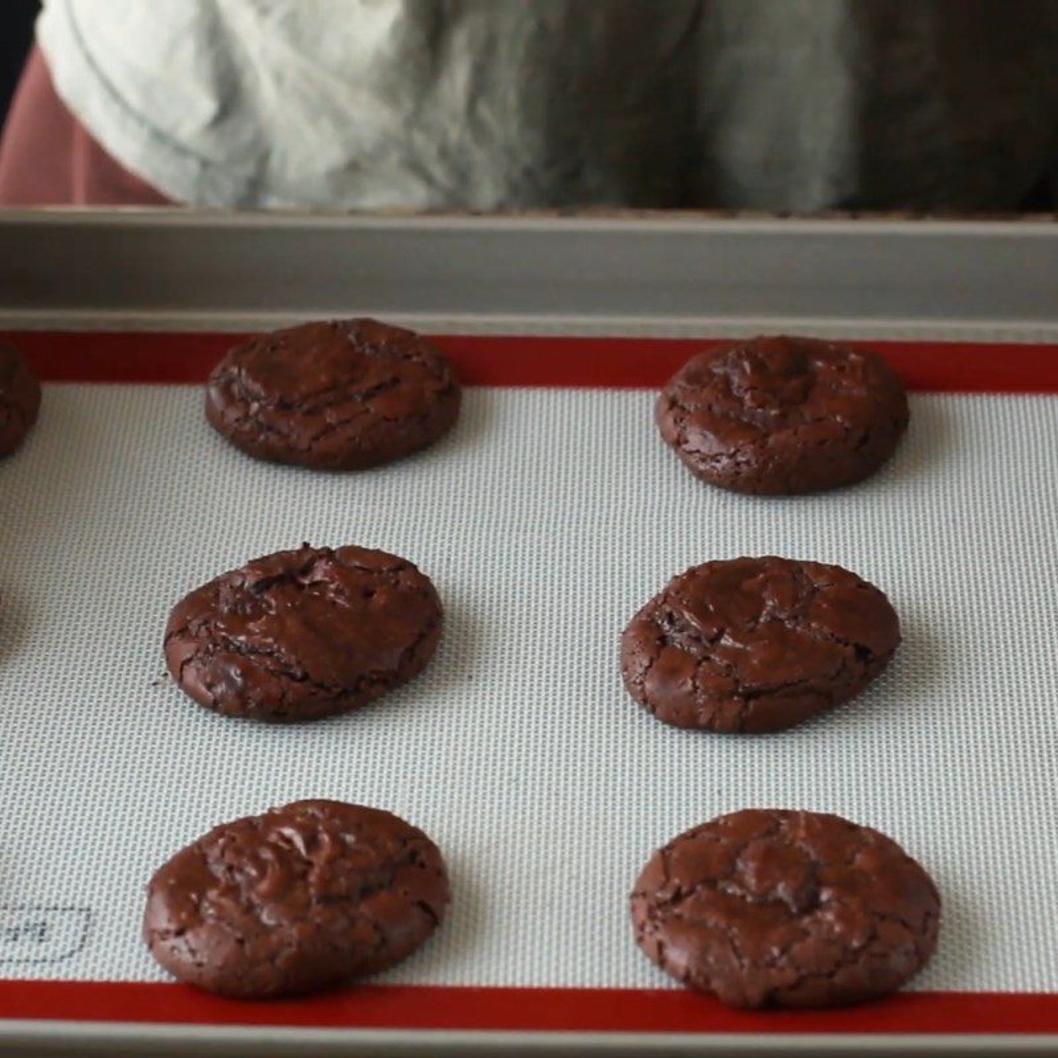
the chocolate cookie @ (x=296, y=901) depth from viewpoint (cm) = 62.4
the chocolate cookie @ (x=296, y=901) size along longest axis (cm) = 7.3
